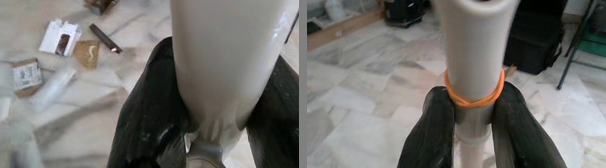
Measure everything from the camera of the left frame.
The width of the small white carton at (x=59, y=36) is 0.127 metres.
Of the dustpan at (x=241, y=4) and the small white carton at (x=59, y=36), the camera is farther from the small white carton.
